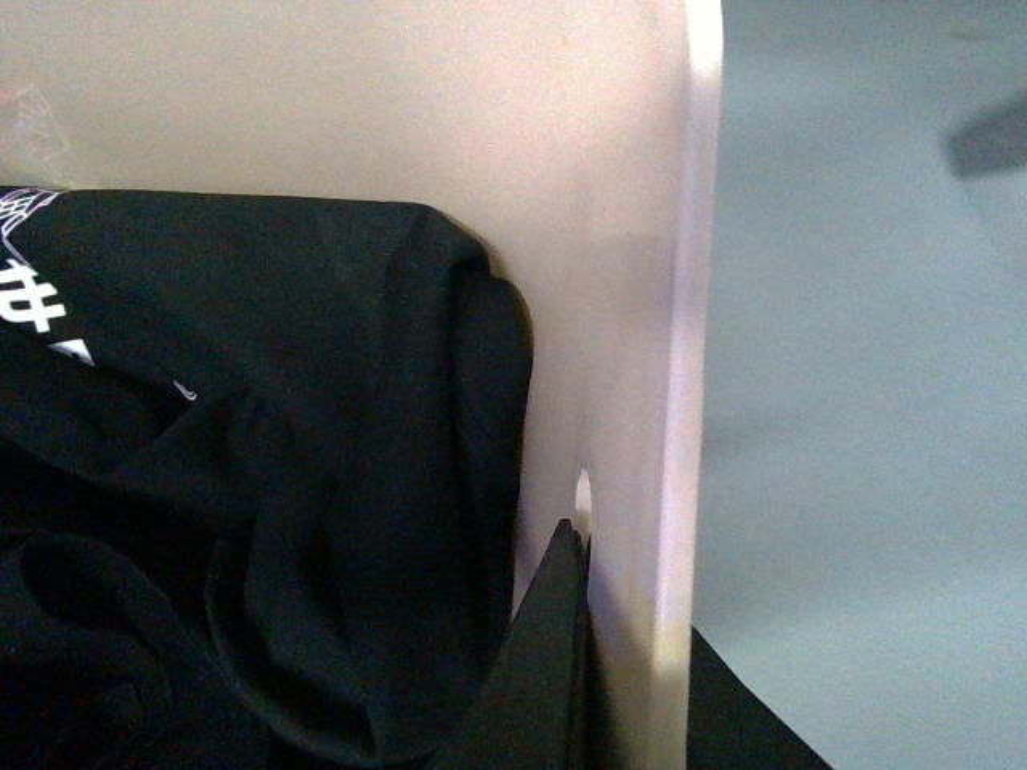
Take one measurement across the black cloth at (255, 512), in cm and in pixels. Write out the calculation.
Actual span ≈ 15.3 cm
Endpoints: (246, 705), (271, 197)
Apparent span = √((271 − 246)² + (705 − 197)²) = 509 px
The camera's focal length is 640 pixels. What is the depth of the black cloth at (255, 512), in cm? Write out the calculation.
Distance from the camera = focal length × actual span / apparent span = 640 × 15.3 / 509 = 19.2 cm
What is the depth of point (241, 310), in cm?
20.2
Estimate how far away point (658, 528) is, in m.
0.063
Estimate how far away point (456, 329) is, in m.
0.188
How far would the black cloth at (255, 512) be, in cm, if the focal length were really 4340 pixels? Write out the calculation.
Distance from the camera = focal length × actual span / apparent span = 4340 × 15.3 / 509 = 130.5 cm
